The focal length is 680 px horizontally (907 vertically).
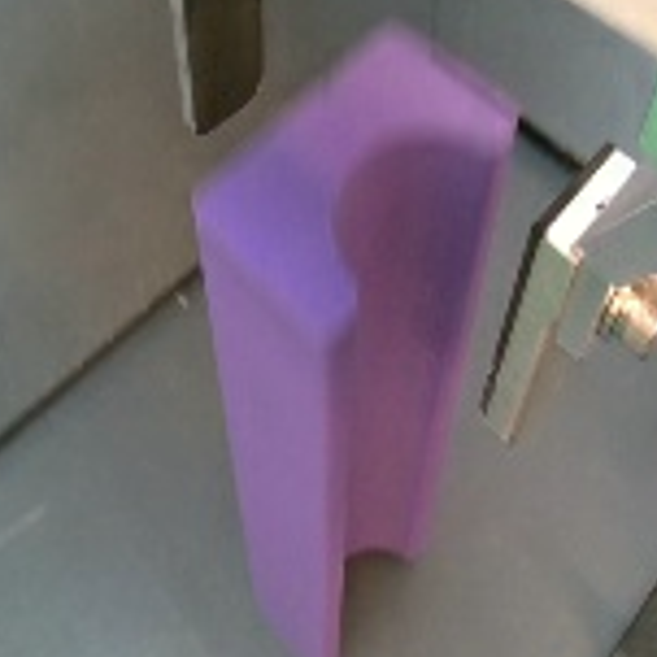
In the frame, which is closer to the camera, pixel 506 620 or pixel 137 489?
pixel 506 620

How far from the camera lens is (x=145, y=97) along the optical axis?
296mm

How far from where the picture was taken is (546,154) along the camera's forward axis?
1.177 feet

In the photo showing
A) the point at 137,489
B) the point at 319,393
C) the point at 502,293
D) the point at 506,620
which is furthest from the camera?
the point at 502,293

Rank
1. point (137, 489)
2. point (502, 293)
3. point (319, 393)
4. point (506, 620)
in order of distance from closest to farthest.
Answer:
point (319, 393) < point (506, 620) < point (137, 489) < point (502, 293)

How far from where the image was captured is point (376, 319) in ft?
0.56

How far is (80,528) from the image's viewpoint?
0.26 meters

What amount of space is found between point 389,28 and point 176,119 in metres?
0.13

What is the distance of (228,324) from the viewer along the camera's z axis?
0.459 ft

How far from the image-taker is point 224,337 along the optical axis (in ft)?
0.48

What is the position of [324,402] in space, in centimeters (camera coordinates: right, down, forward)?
(-0.1, 1.0, 12.5)

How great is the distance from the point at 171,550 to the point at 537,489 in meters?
0.14

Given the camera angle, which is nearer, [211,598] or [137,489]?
[211,598]

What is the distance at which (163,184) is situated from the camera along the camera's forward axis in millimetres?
301

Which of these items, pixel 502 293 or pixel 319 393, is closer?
pixel 319 393

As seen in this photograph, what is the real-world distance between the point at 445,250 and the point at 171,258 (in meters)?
0.18

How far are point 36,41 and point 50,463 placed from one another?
0.418 feet

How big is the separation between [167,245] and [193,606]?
12.1 cm

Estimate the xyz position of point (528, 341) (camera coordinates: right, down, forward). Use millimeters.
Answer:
(38, 2, 129)

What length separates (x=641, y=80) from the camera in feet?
1.09

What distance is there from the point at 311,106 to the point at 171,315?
0.18 metres

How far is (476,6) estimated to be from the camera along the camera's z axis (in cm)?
37.4

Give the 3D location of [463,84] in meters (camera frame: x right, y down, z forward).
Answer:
(0.028, -0.038, 0.144)
